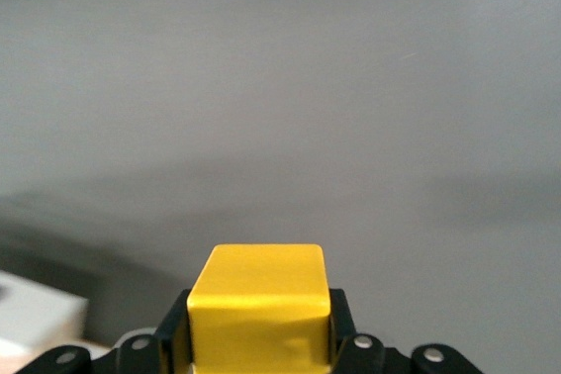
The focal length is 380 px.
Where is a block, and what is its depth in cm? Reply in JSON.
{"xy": [258, 305], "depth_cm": 13.1}
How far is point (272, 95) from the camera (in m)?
0.40
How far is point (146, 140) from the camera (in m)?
0.44
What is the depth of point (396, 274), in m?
0.45
